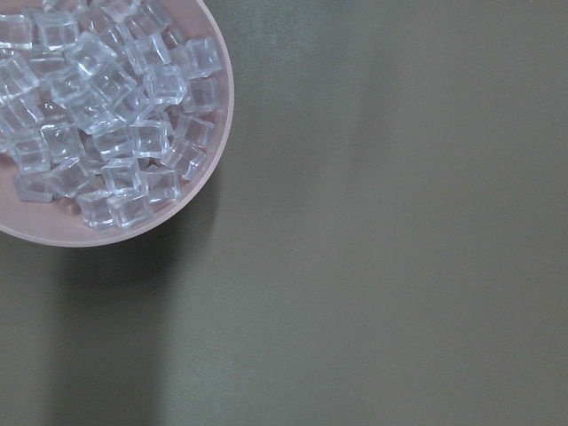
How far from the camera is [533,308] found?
411 mm

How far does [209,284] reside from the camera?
37.0 centimetres

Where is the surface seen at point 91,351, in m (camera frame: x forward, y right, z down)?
(0.358, -0.169, 0.123)

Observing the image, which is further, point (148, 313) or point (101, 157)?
point (148, 313)

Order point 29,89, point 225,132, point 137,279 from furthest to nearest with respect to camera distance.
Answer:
point 137,279 > point 29,89 > point 225,132

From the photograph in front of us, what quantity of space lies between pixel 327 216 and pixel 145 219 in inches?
6.56

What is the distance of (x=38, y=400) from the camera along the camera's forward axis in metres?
0.35

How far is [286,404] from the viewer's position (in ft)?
1.25

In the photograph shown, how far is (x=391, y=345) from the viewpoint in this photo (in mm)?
393

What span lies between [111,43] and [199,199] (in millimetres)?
140

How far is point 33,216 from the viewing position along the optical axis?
0.29 meters

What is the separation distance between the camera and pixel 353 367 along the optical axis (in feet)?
1.27

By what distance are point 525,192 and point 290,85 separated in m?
0.26

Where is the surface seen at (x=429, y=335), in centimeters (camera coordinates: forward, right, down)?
(39.8, 14.0, 12.0)

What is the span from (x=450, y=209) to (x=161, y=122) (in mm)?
275

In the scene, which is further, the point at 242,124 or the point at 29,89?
the point at 242,124

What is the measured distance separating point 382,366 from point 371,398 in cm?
3.2

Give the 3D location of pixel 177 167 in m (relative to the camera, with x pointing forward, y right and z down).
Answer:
(0.308, -0.080, -0.033)

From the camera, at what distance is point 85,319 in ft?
1.17

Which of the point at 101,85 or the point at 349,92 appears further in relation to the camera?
the point at 349,92

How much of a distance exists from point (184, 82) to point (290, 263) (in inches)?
7.10

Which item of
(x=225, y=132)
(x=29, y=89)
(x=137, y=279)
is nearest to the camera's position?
(x=225, y=132)

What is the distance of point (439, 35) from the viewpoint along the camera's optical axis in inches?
15.46
